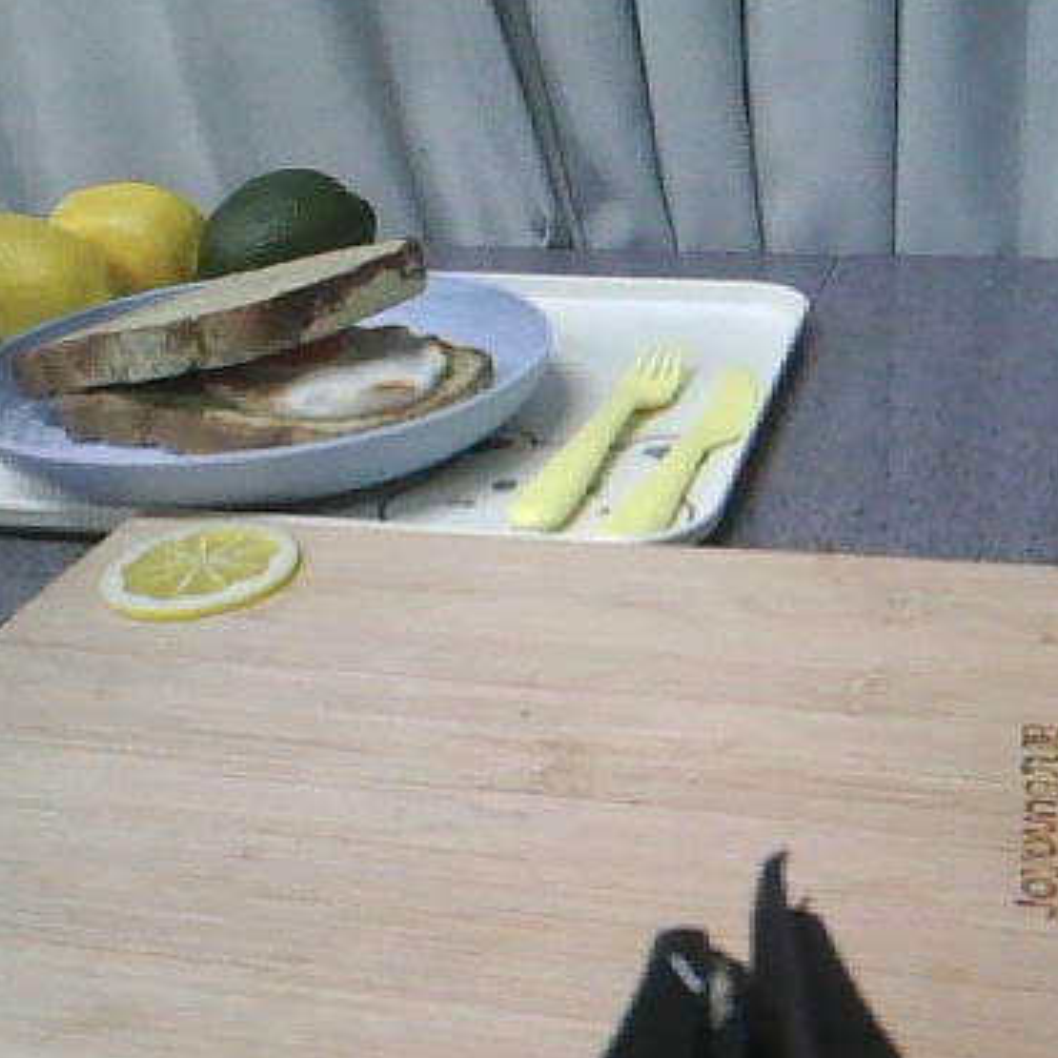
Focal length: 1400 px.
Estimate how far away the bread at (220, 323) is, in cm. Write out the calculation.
Real span ≈ 16.0 cm
Endpoints: (20, 382), (423, 264)
Span in pixels = √((423 − 20)² + (382 − 264)²) = 420 px
Distance = focal length × real span / span in pixels = 1400 × 16.0 / 420 = 53.3 cm
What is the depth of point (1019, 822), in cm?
32.8
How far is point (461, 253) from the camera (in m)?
0.788
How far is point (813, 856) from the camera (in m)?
0.322
